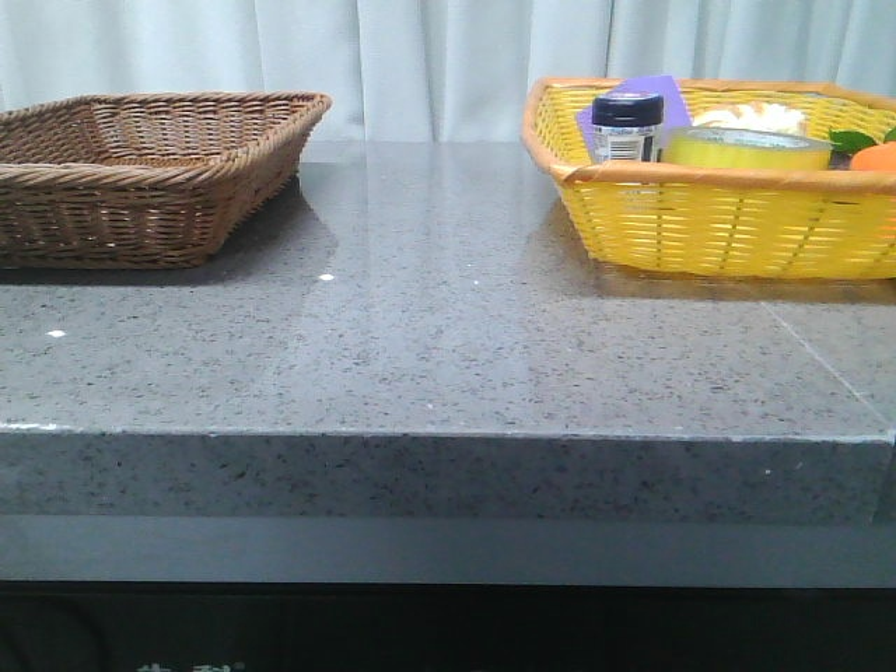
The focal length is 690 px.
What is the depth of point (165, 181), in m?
0.351
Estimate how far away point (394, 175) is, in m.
0.852
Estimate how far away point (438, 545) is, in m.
0.296
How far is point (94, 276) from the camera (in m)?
0.402
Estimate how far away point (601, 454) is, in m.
0.252
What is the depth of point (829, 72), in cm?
83.0
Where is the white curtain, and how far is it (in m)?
(382, 72), 0.800 m
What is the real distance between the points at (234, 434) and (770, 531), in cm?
22.3
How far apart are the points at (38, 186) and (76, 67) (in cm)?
57.4
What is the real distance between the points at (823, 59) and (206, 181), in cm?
78.9
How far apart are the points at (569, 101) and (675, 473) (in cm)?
50.3
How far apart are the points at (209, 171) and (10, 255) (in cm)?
14.1
